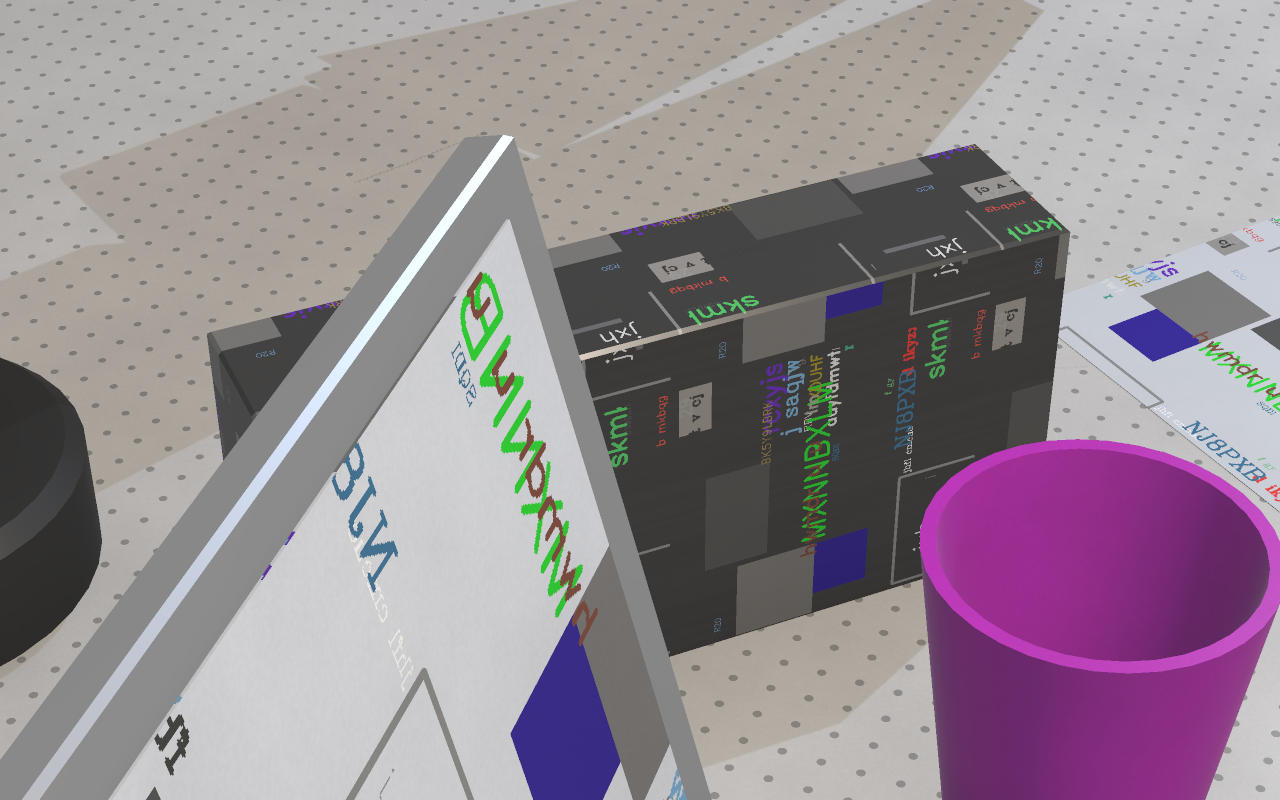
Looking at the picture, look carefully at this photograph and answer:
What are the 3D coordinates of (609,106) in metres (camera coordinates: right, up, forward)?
(-0.009, 0.087, 0.747)

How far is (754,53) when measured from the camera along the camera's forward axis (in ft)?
2.533

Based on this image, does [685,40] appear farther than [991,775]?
Yes

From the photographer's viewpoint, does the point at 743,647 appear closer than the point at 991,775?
No

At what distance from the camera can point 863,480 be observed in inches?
21.56

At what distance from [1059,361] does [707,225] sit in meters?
0.145

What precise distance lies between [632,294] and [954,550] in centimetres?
8.5

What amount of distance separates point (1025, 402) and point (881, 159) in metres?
0.181

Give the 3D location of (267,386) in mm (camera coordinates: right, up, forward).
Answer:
(-72, 3, 488)

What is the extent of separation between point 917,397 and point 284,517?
0.870 feet

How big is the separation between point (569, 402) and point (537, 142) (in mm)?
369

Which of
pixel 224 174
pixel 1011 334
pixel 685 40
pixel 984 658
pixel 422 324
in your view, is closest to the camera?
pixel 422 324

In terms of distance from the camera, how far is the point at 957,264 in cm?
52.4

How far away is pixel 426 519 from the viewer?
32.7 cm

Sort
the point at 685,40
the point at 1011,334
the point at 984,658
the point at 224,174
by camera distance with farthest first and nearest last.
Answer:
1. the point at 685,40
2. the point at 224,174
3. the point at 1011,334
4. the point at 984,658

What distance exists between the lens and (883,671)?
55.0 centimetres

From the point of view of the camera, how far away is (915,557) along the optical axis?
0.568 m

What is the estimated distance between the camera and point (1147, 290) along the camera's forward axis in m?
0.667

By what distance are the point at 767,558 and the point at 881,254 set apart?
0.073 m

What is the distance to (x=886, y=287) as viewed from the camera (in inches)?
20.43

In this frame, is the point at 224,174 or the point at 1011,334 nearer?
the point at 1011,334

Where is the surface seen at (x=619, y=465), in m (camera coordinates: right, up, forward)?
(-0.004, -0.013, 0.515)

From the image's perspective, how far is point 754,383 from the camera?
1.701 feet
